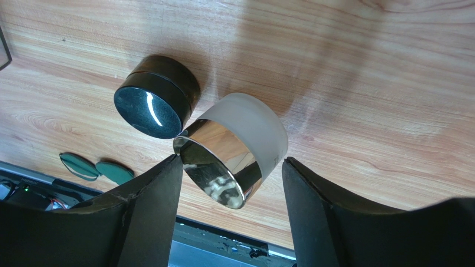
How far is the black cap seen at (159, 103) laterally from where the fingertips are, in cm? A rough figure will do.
Left 4cm.
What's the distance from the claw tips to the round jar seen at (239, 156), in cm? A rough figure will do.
Roughly 3cm.
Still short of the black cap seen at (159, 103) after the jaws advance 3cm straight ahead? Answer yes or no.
No.
